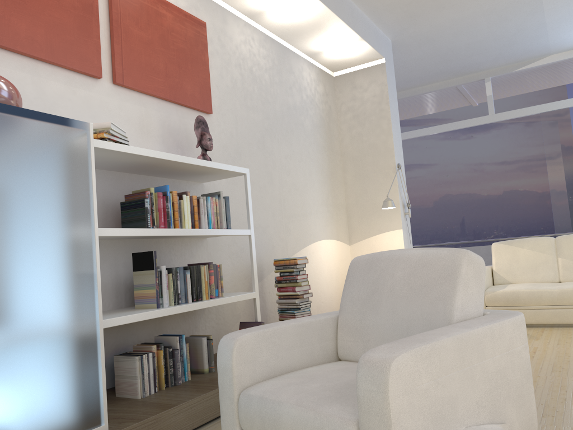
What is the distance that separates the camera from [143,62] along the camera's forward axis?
3528 millimetres

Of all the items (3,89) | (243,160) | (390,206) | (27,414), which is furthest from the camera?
(390,206)

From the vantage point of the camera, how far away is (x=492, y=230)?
1313 cm

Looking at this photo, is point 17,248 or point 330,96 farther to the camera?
point 330,96

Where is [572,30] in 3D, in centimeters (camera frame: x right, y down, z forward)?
(386, -249, 669)

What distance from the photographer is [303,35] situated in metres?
5.38

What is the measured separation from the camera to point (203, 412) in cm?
268

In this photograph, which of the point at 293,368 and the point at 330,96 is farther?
the point at 330,96

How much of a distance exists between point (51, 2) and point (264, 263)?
2.69m

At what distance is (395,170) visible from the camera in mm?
6084

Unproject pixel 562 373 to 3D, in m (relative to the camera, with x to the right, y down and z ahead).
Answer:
(1.73, 0.99, 3.12)

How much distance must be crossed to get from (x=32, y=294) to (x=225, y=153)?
253 centimetres

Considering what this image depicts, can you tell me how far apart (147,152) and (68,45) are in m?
0.84

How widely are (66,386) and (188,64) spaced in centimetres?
271

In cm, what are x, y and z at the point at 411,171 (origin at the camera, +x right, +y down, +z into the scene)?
(326, -113, 1293)

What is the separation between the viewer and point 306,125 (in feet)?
18.7

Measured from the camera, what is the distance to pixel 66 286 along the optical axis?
2095mm

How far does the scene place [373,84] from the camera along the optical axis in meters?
6.27

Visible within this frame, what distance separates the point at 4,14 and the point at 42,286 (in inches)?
63.7

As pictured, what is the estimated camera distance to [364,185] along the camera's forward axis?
6287 mm

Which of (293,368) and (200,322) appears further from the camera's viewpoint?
(200,322)

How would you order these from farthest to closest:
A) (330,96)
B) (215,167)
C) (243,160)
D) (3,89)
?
(330,96)
(243,160)
(215,167)
(3,89)

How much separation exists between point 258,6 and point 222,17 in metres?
0.40
